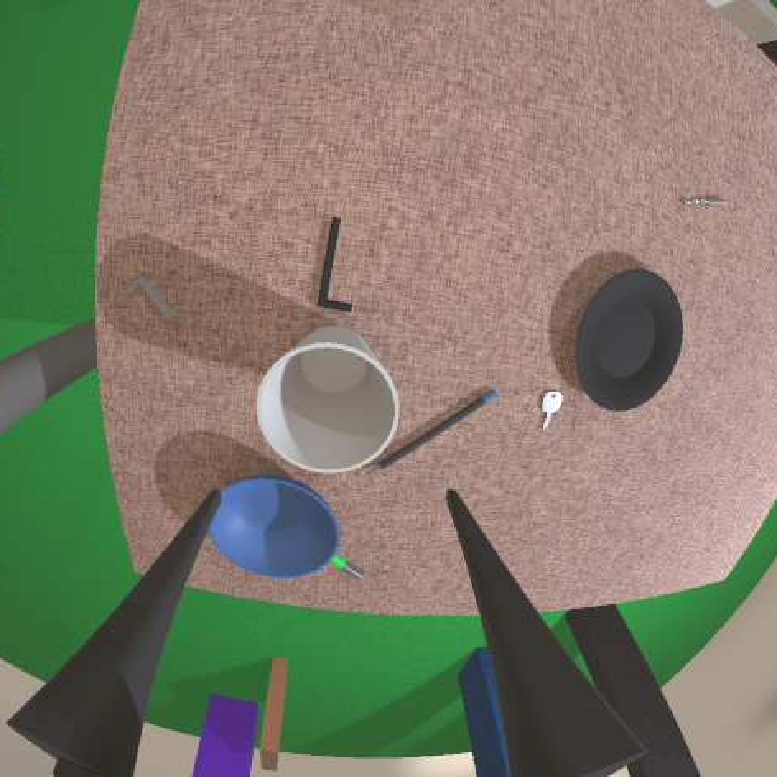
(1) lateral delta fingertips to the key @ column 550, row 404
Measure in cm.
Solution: Right 20.6 cm.
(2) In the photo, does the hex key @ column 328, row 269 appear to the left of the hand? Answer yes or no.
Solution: Yes.
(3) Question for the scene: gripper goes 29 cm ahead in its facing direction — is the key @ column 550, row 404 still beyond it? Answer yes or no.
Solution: No.
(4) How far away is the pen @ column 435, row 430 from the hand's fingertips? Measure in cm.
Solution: 22.8 cm.
